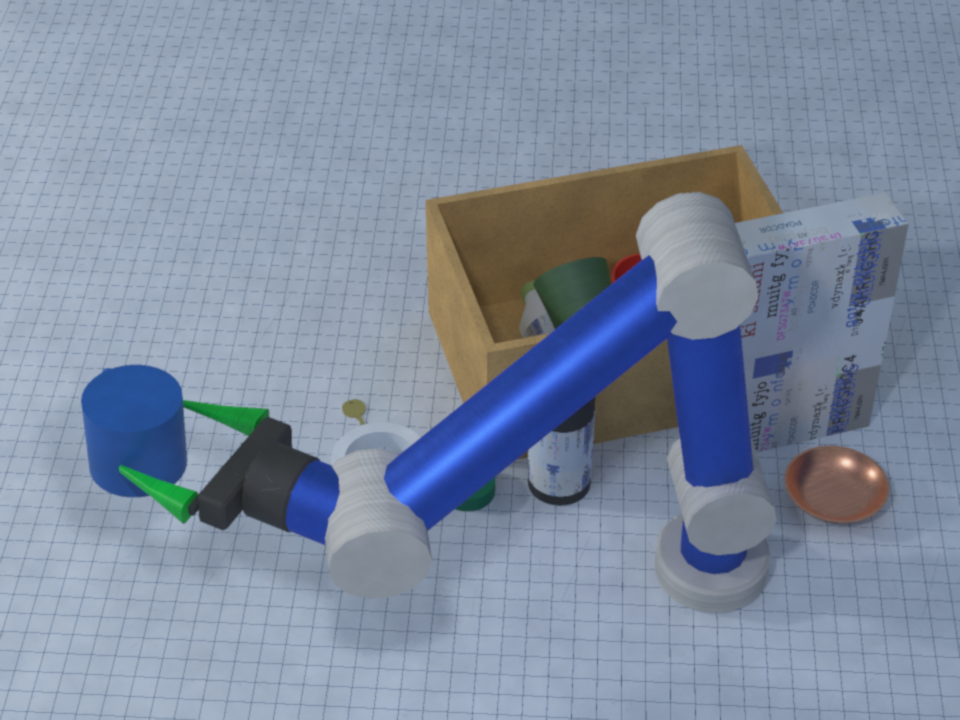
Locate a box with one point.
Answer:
(818, 316)

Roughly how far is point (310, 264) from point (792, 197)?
0.62 m

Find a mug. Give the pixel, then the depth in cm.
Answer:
(134, 427), 170.1 cm

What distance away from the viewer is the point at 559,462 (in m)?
2.02

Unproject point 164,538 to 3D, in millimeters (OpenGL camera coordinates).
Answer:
(-333, -188, -2030)

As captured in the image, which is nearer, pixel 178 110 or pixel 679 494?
pixel 679 494

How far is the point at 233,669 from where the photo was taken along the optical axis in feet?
6.25

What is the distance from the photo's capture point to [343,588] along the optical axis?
1663 millimetres

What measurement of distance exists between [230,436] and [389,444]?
0.585ft

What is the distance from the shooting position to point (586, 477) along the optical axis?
2.05m

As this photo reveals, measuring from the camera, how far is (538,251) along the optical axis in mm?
2253

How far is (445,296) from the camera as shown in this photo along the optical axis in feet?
7.08

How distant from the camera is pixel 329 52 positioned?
267.5 centimetres

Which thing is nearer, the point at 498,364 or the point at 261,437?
the point at 261,437

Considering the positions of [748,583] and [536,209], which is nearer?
[748,583]

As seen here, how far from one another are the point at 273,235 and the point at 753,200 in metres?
0.60

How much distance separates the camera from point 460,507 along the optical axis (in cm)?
205.3

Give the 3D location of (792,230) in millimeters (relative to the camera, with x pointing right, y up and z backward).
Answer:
(314, 130, -1937)

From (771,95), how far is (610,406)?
0.70 metres
